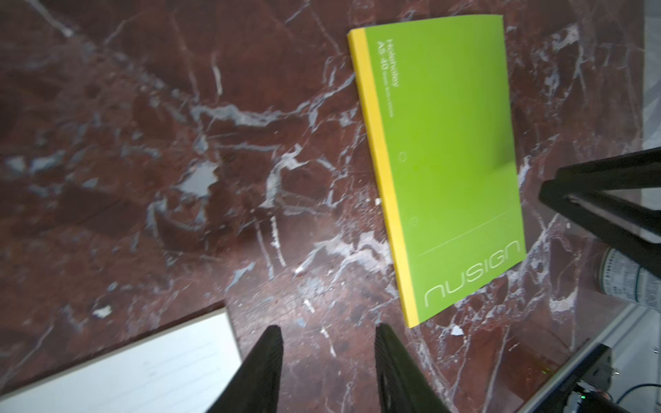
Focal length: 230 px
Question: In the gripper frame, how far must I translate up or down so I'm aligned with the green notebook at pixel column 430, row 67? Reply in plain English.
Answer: I'd say 9.6 cm up.

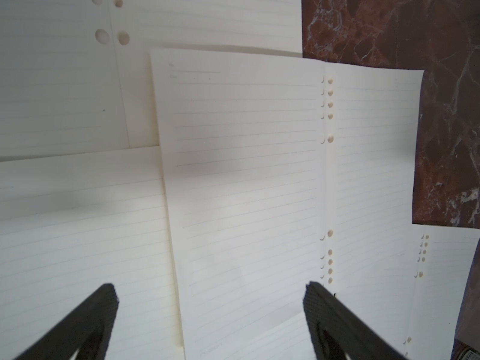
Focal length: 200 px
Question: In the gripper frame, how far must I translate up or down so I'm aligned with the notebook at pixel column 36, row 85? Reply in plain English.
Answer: I'd say 8.1 cm up.

